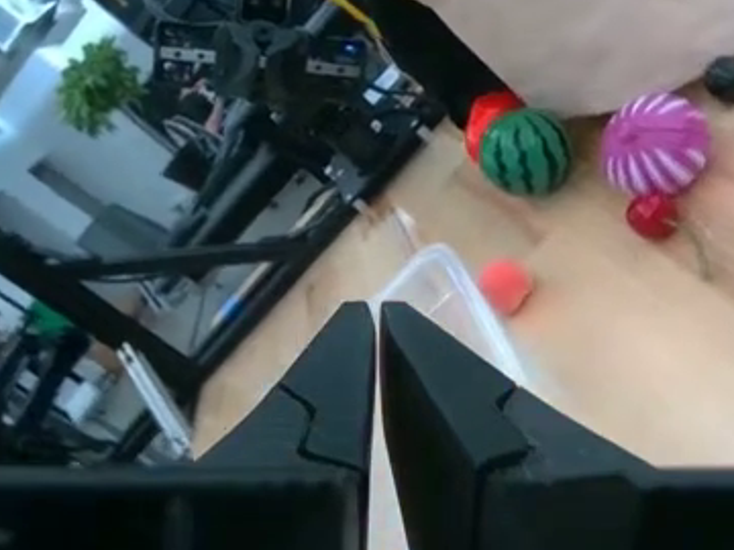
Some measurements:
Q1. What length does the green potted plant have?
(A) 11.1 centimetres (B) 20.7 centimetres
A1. B

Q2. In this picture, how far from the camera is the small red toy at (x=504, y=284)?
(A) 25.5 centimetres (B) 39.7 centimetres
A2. B

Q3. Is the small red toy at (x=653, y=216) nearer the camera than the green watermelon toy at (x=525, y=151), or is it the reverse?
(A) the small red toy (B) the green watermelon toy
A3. A

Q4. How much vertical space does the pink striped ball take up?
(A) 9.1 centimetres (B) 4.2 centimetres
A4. B

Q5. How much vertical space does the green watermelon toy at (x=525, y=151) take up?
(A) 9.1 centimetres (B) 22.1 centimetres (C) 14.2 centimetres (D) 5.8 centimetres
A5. D

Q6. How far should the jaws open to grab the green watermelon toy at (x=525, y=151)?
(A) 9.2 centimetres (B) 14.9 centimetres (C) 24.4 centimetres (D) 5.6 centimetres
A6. D

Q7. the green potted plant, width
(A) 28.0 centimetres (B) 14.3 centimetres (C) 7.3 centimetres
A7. B

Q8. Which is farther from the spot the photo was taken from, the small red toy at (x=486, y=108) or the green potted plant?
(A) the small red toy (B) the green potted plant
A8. B

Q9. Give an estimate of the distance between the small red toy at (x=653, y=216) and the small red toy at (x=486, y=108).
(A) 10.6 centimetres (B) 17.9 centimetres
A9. B

